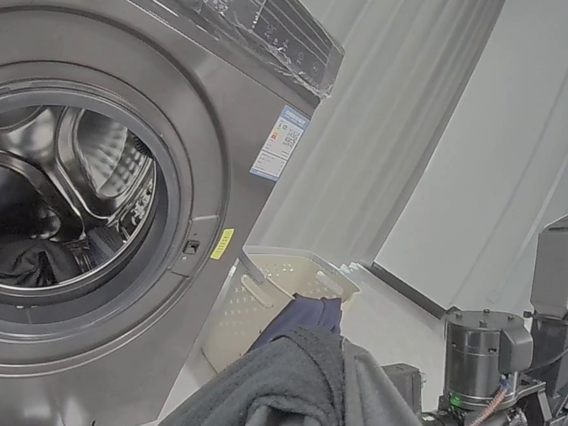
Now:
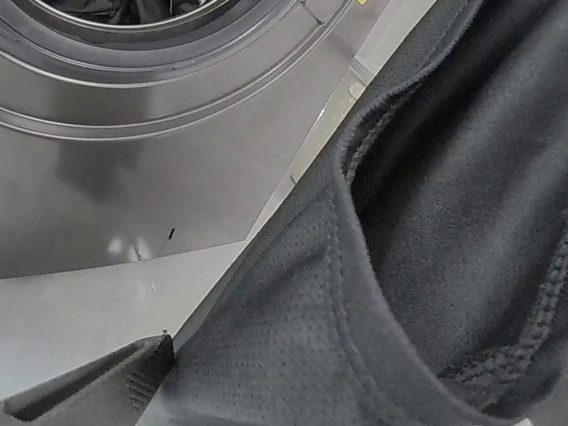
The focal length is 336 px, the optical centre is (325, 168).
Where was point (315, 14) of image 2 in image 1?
[181, 273]
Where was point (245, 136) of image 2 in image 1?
[140, 355]
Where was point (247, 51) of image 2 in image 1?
[131, 308]
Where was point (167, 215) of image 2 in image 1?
[87, 411]
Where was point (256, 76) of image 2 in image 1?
[141, 320]
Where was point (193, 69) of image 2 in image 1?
[94, 325]
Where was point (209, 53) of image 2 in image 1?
[104, 315]
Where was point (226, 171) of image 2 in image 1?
[130, 379]
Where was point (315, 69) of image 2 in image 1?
[188, 304]
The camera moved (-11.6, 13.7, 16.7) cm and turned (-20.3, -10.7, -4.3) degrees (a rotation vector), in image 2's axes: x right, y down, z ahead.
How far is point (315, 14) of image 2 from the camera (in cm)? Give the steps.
In image 1: (181, 273)
Lens distortion: too large to triangulate
Depth by eye: about 35.3 cm
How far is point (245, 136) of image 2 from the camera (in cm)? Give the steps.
In image 1: (140, 355)
Lens distortion: too large to triangulate
Depth by eye: about 41.1 cm
